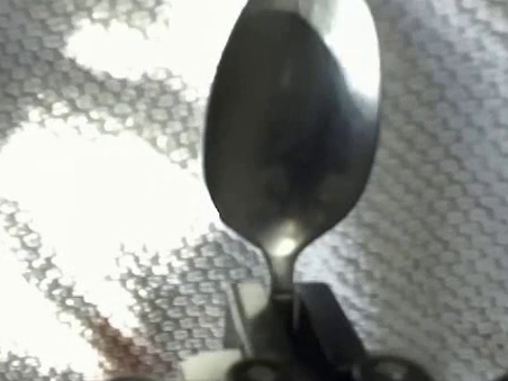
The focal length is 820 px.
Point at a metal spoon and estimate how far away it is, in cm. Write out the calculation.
Pixel: (290, 129)
Opposite edges: (205, 120), (376, 139)
Size in pixels = sqrt((376 - 205)^2 + (139 - 120)^2) = 172 px
Real size ≈ 3.2 cm
Depth = focal length * real size / size in pixels = 820 * 3.2 / 172 = 15.3 cm
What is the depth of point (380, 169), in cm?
20.1
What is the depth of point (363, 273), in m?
0.213
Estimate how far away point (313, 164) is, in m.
0.158
